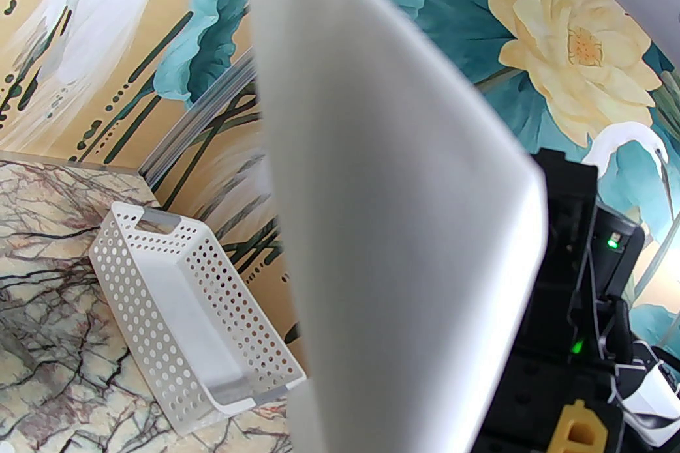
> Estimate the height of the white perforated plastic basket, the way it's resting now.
About 8.4 centimetres
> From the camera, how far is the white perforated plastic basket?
About 56.4 centimetres
